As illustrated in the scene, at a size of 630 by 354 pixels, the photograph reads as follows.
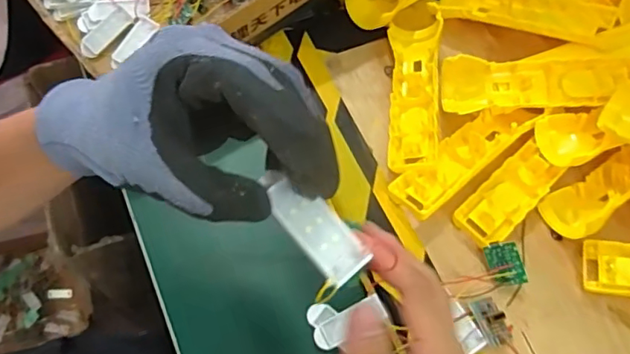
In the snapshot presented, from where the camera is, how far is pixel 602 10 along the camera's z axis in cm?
49.5

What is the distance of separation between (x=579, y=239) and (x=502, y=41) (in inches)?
8.21

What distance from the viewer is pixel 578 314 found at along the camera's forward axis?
1.424 ft

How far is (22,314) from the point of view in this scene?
3.567 ft

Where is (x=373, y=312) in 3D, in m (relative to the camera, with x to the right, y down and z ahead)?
(0.025, 0.059, 0.237)

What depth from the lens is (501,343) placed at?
0.42 meters

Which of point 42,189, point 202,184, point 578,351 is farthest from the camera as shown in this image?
point 578,351

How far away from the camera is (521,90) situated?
481 mm

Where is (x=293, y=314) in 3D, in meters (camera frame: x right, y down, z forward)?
(-0.018, 0.109, 0.430)

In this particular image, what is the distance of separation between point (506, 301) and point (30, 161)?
0.36 metres

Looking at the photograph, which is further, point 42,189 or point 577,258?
point 577,258

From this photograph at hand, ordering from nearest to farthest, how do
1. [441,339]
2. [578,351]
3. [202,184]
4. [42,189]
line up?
[202,184], [441,339], [42,189], [578,351]

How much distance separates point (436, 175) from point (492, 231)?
64 millimetres

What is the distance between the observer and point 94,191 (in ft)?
2.45

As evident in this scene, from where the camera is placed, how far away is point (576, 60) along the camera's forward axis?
0.48 m

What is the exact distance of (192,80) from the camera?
0.688ft

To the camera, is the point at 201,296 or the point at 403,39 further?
the point at 403,39

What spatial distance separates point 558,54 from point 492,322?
0.807 ft

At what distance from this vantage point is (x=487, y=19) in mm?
529

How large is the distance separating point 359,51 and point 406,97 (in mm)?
75

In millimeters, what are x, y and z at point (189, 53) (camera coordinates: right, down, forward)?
(-50, -49, 211)

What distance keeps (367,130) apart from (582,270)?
21.1 centimetres

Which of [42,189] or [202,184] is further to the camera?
[42,189]
